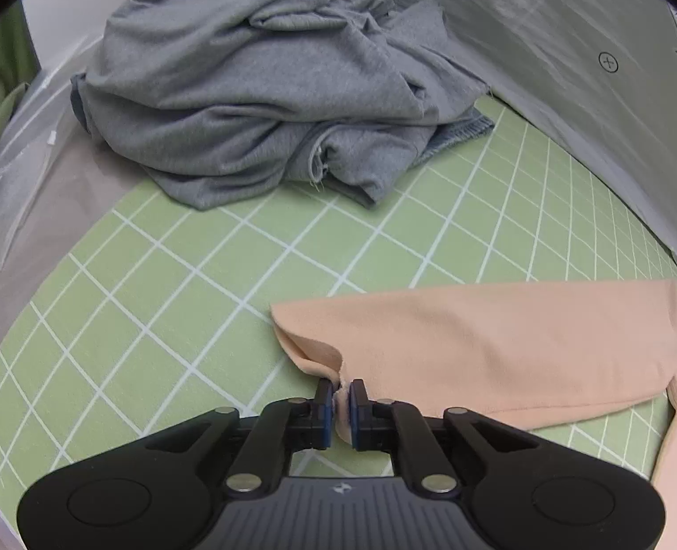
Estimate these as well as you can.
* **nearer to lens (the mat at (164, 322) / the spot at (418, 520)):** The spot at (418, 520)
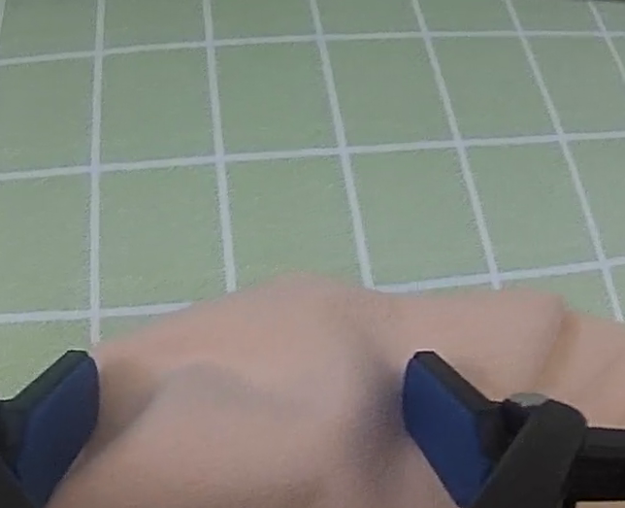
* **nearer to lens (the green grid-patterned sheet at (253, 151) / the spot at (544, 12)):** The green grid-patterned sheet at (253, 151)
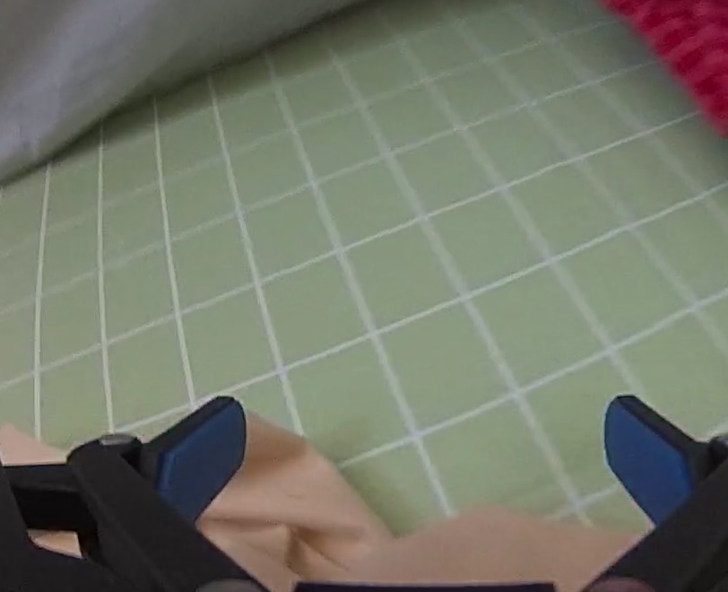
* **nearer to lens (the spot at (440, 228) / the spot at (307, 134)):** The spot at (440, 228)
